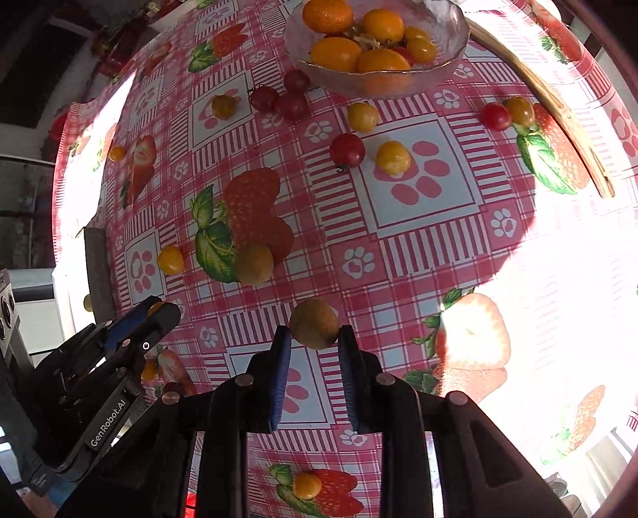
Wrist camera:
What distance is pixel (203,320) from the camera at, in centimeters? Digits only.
17.9

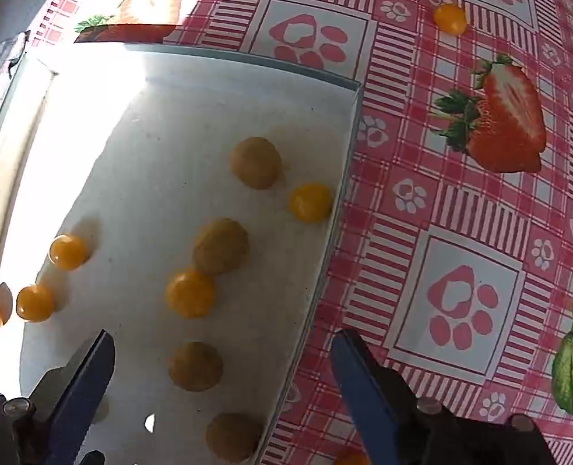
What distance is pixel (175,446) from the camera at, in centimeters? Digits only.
16.9

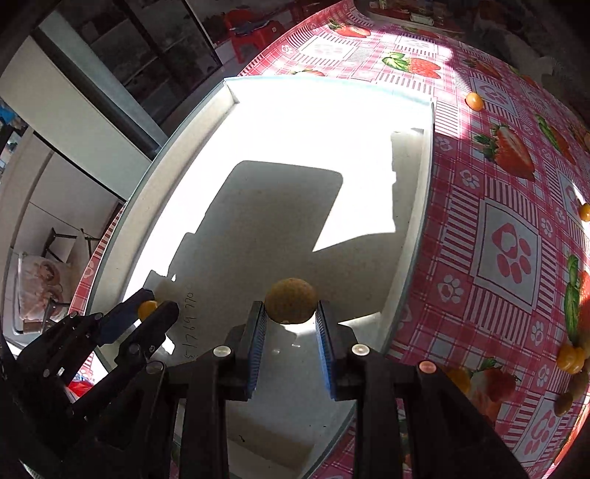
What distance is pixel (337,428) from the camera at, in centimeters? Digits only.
8.5

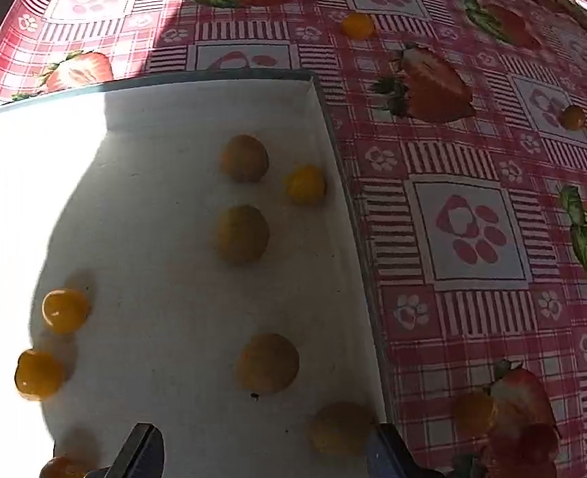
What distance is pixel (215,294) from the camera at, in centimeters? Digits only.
19.0

